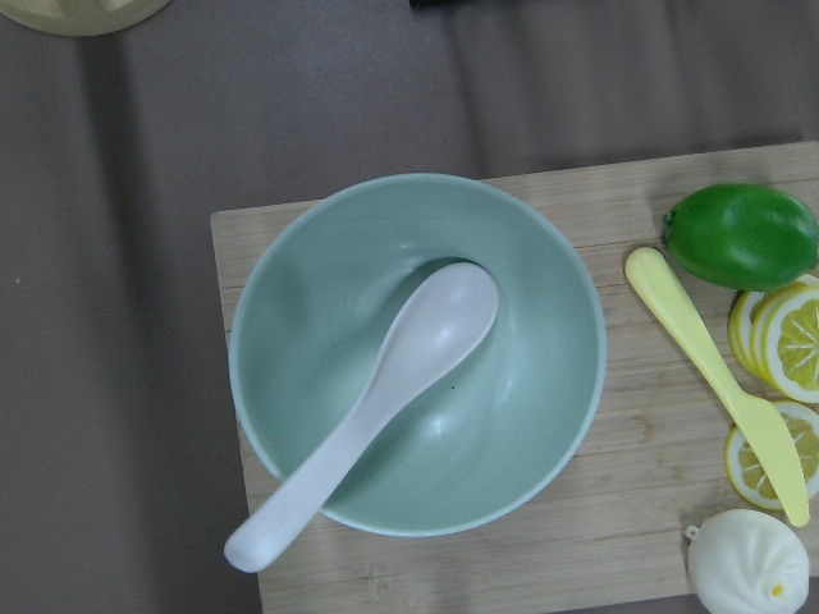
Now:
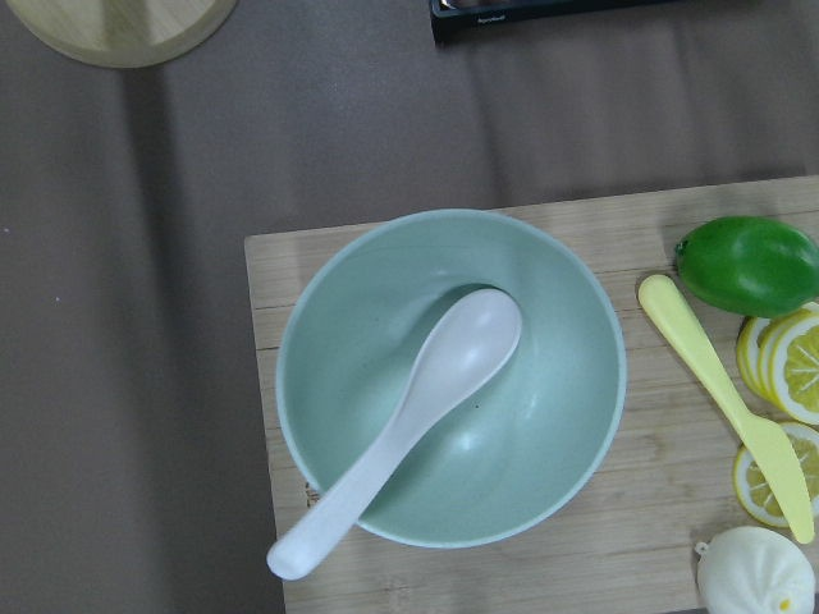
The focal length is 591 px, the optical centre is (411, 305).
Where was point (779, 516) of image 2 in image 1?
[773, 498]
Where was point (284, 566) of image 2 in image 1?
[243, 557]
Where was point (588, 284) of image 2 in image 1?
[564, 255]
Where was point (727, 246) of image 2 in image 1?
[717, 215]
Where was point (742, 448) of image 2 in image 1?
[735, 428]
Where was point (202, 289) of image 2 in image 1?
[169, 269]
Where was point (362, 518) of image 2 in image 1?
[327, 506]
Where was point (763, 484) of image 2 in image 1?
[756, 465]
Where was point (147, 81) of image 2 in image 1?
[106, 50]
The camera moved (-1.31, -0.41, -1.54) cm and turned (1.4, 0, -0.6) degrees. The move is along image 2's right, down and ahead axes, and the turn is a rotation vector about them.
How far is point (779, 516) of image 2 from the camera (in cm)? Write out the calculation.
Match in image 1: (773, 498)
Lens distortion: small
Corrected for the turn = (773, 498) rotated by (-1.4, 0, 0.6) degrees = (774, 518)
Shift in x = 774 - 779 = -5 px, too small to triangulate
Estimated depth ~ 33.3 cm
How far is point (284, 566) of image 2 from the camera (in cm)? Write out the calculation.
Match in image 1: (243, 557)
Lens distortion: small
Corrected for the turn = (243, 557) rotated by (-1.4, 0, 0.6) degrees = (238, 572)
Shift in x = 238 - 284 = -46 px
Pixels from centre = 238 - 411 = -173 px
Depth = (focal length * move right - pixels from centre * move ahead) / shift = (591 * (-1.31) - (-173) * (-1.54)) / (-46) = (-774.21 - 266.42) / (-46) = -1040.63 / (-46) = 22.6 cm
